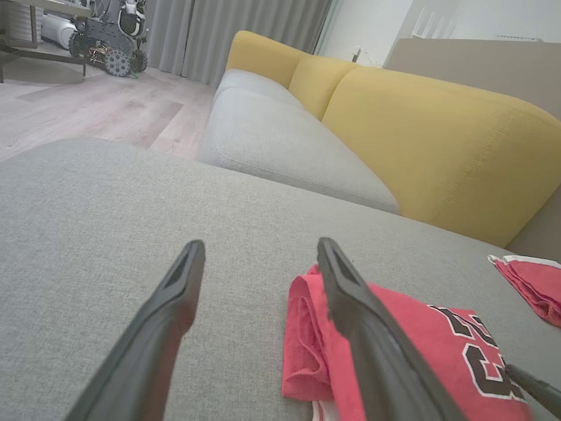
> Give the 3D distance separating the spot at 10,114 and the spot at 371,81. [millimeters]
About 1587 mm.
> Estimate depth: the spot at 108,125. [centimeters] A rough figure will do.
142 cm.
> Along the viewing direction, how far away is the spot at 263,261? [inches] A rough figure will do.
It's about 12 in away.
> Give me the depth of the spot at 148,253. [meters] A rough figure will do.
Looks like 0.26 m.
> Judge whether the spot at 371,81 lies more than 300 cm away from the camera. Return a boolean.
false
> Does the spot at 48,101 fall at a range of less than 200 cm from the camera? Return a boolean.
true
